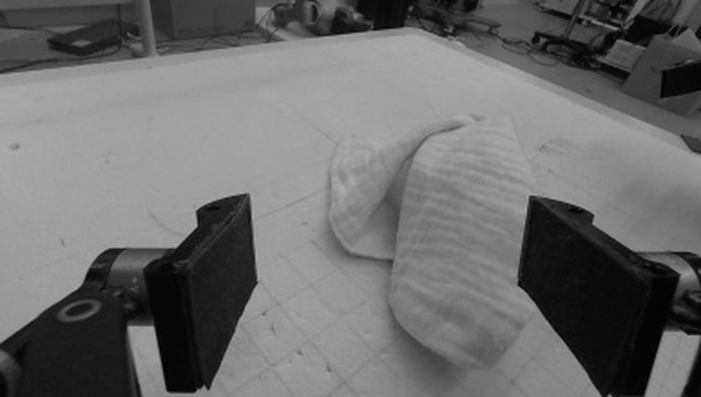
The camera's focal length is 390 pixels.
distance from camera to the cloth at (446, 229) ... 18.2 cm
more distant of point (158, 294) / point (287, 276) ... point (287, 276)
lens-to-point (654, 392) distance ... 18.1 cm
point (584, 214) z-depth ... 9.0 cm
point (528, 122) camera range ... 40.2 cm
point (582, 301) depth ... 7.8 cm
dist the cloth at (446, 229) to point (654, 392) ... 12.3 cm
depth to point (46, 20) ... 196.5 cm
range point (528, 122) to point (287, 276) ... 31.6 cm
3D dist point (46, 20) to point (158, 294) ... 258.4 cm
